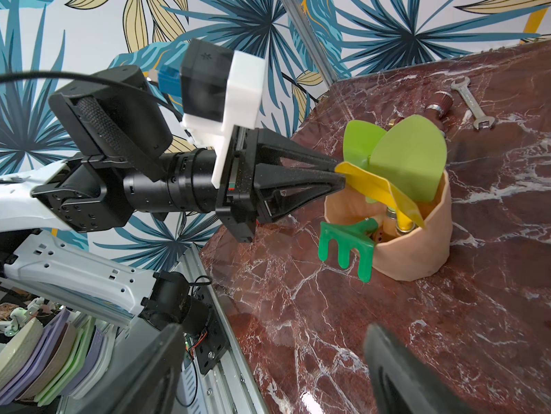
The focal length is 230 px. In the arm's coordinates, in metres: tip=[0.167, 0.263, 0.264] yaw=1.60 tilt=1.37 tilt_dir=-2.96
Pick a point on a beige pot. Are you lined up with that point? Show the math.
Beige pot: at (408, 257)
Going straight down, the gripper lands: below the image
Offset right in the image ≈ 0.056 m
Offset up in the image ≈ 0.117 m
Image right, in the arm's axes = (cos(yaw), sin(yaw)) = (cos(1.60), sin(1.60)) = (-0.029, 1.000)
Image up, in the arm's axes = (-sin(yaw), cos(yaw)) = (-1.000, -0.029)
Move = offset right · image right + offset up · image up = 0.056 · (-0.029, 1.000) + 0.117 · (-1.000, -0.029) = (-0.119, 0.053) m
Goal = tip + move = (0.167, 0.263) + (-0.119, 0.053) = (0.048, 0.316) m
Distance to move = √((-0.119)² + 0.053²) = 0.130 m
Lined up (within 0.02 m)? 0.130 ≥ 0.02, so no
